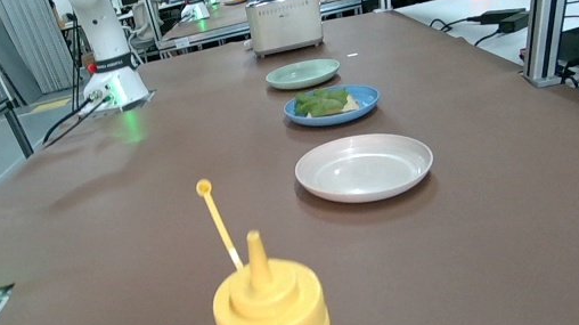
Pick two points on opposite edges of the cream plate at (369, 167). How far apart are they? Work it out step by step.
Real span ~ 19.4 cm
Edges: (295, 175), (433, 161)
Span in the image = sqrt((433 - 295)**2 + (175 - 161)**2) = 139 px
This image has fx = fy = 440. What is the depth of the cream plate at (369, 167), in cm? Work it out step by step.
Distance = focal length * real span / span in the image = 440 * 19.4 / 139 = 61.4 cm
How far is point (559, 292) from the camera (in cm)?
40.0
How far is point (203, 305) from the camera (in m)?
0.498
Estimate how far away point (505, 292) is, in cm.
41.4
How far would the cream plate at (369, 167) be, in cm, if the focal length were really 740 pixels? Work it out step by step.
Distance = focal length * real span / span in the image = 740 * 19.4 / 139 = 103.3 cm
